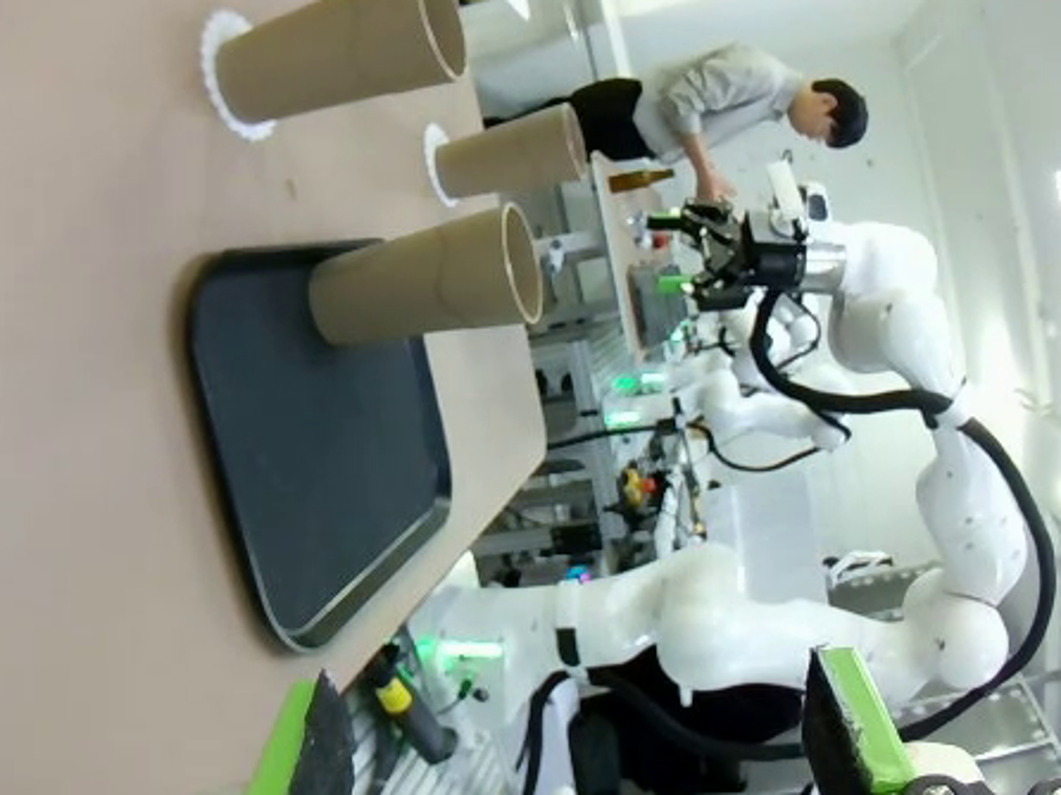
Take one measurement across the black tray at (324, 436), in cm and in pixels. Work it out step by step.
Real size ≈ 26.1 cm
Edges: (283, 249), (361, 602)
Size in the image = √((361 − 283)² + (602 − 249)²) = 362 px
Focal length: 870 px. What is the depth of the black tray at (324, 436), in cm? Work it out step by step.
Depth = focal length × real size / size in the image = 870 × 26.1 / 362 = 62.7 cm
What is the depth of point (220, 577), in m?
0.473
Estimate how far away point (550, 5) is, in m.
3.786
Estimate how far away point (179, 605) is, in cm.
43.2
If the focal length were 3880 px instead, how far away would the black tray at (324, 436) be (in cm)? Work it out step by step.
Depth = focal length × real size / size in the image = 3880 × 26.1 / 362 = 279.7 cm
